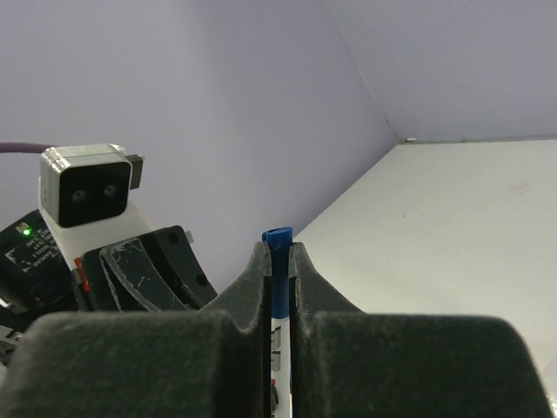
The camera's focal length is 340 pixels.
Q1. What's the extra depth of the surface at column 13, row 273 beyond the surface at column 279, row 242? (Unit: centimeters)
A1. My estimate is 8.3 centimetres.

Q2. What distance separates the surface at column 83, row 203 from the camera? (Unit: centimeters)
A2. It's roughly 19.5 centimetres from the lens.

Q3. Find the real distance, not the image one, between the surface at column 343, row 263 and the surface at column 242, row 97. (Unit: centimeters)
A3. roughly 40.2 centimetres

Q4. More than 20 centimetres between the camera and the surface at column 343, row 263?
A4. yes

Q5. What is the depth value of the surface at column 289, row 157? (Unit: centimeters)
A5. About 78.2 centimetres.

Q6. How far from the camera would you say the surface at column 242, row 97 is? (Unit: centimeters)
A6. It's 71.9 centimetres away.

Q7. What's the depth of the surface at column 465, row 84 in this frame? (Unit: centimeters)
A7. Looks like 62.6 centimetres.

